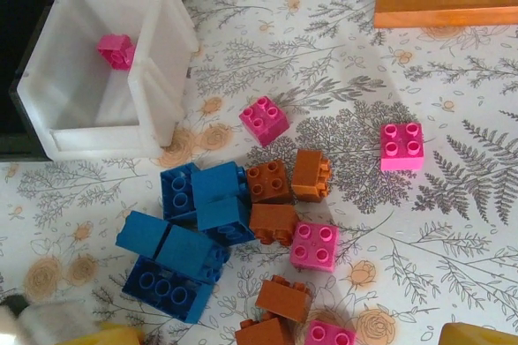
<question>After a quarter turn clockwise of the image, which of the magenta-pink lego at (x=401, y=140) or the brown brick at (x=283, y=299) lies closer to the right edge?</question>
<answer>The magenta-pink lego</answer>
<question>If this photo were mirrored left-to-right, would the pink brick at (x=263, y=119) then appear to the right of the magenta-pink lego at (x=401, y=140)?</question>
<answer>Yes</answer>
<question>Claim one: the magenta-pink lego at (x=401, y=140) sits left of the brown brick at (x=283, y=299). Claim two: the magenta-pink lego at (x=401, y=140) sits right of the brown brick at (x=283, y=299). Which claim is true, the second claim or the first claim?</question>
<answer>The second claim</answer>
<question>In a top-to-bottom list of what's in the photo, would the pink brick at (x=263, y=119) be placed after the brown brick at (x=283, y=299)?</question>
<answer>No</answer>
